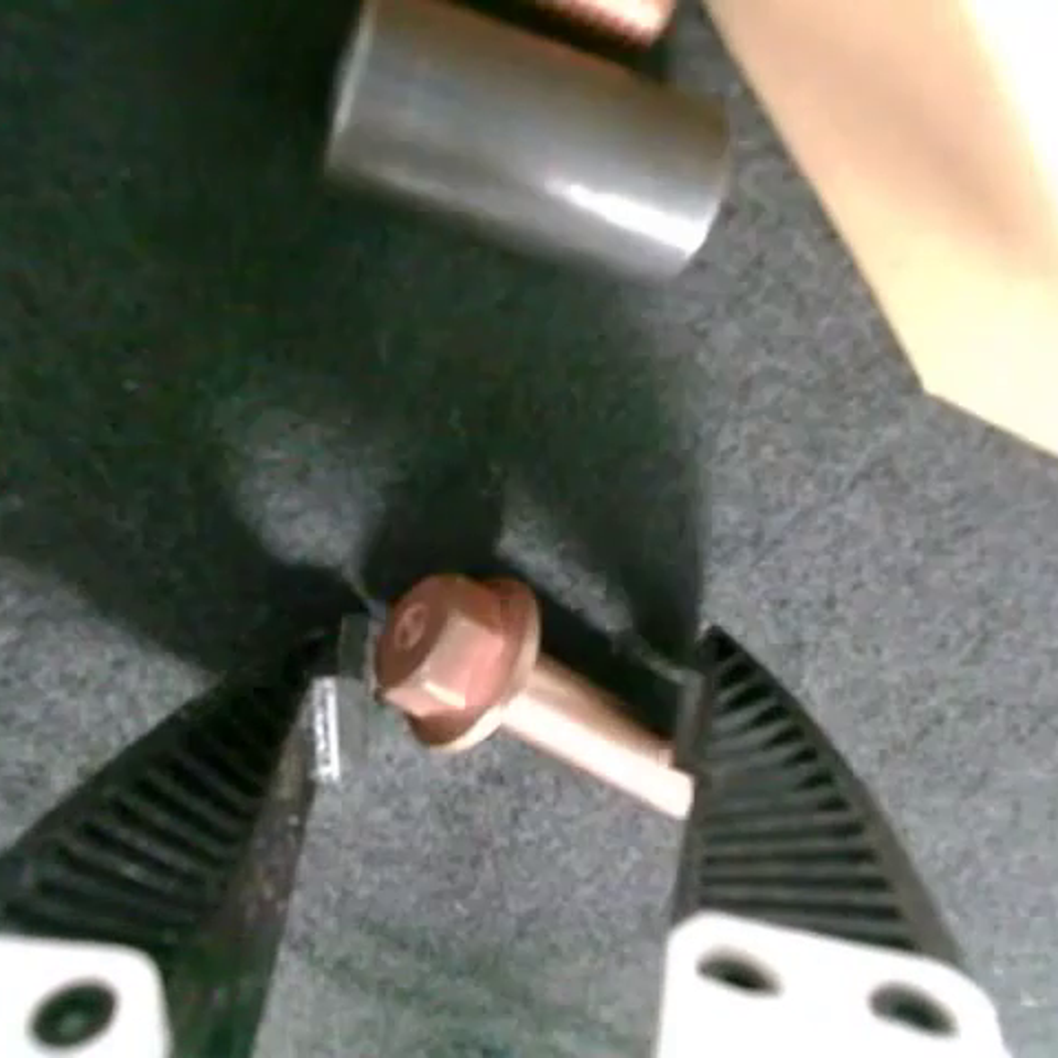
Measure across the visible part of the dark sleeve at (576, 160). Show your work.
Actual size: about 3.5 cm
Edges: (339, 70), (716, 213)
Apparent size = sqrt((716 - 339)^2 + (213 - 70)^2) = 403 px
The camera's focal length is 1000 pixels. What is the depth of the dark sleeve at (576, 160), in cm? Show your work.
Distance from the camera = focal length * actual size / apparent size = 1000 * 3.5 / 403 = 8.7 cm
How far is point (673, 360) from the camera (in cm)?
10.3
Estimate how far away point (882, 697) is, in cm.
11.9
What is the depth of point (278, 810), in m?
0.09
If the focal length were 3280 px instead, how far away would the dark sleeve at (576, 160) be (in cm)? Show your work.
Distance from the camera = focal length * actual size / apparent size = 3280 * 3.5 / 403 = 28.5 cm
